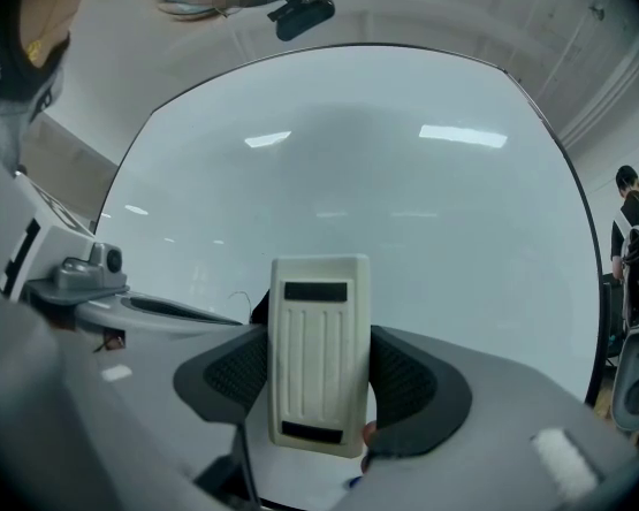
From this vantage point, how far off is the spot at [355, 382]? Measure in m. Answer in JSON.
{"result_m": 0.065}
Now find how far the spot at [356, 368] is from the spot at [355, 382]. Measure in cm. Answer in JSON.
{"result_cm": 0.6}
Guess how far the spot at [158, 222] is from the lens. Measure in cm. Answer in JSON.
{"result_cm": 26.9}
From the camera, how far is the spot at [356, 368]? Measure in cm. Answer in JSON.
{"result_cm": 6.6}
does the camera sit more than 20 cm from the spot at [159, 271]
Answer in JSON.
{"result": true}
